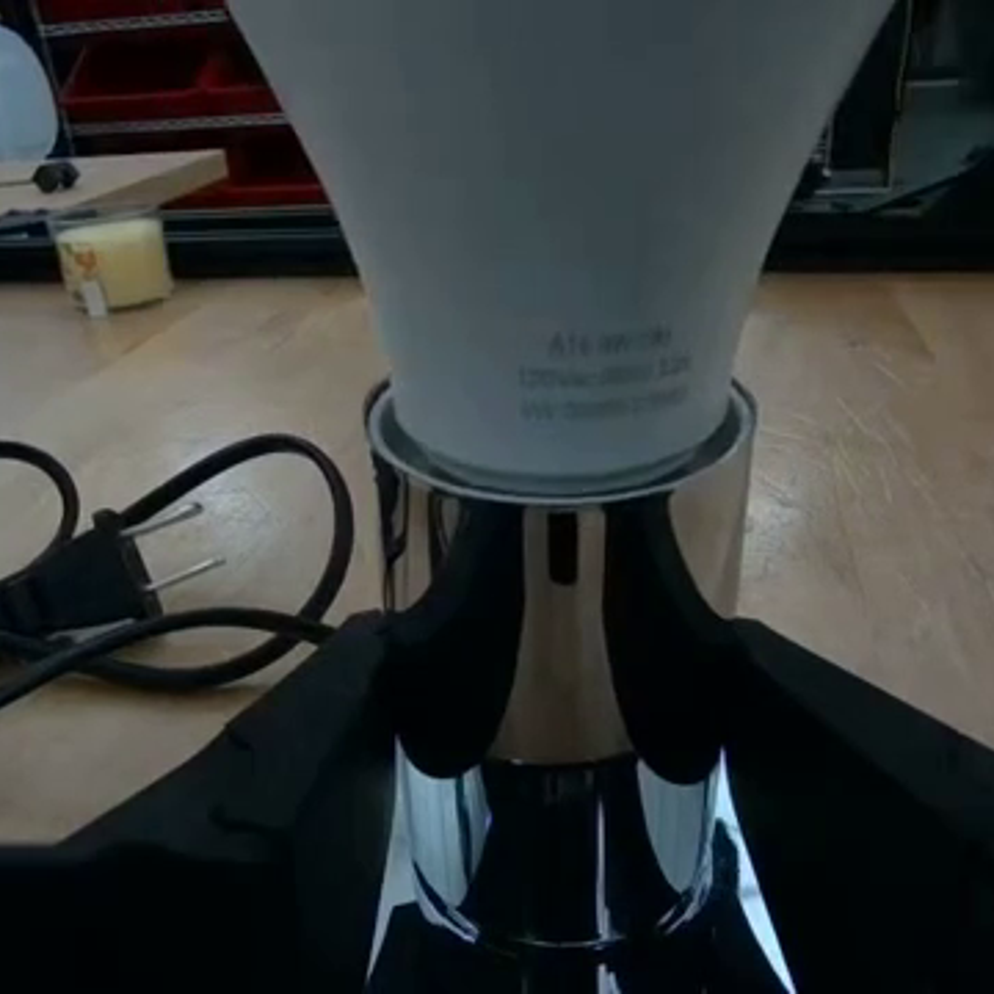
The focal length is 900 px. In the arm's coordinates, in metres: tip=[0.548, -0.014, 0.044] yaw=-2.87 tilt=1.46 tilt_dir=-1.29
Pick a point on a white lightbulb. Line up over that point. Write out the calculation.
White lightbulb: at (561, 142)
Spot straight below the gripper: (563, 921)
Gap right in the picture ≈ -0.002 m
Gap up in the picture ≈ -0.023 m (measured in the arm's xy plane; from this camera angle, the point appears above the landing spot)
Picture right, in the arm's axes = (cos(yaw), sin(yaw)) = (cos(-2.87), sin(-2.87)) = (-0.963, -0.268)
Picture up, in the arm's axes = (-sin(yaw), cos(yaw)) = (0.268, -0.963)
Move = gap right · picture right + gap up · picture up = -0.002 · (-0.963, -0.268) + (-0.023) · (0.268, -0.963) = (-0.004, 0.023) m
Goal = tip + move = (0.548, -0.014) + (-0.004, 0.023) = (0.544, 0.009) m
Length of the move = √((-0.004)² + 0.023²) = 0.023 m
Lined up before the move (within 0.02 m)? 0.023 ≥ 0.02, so no
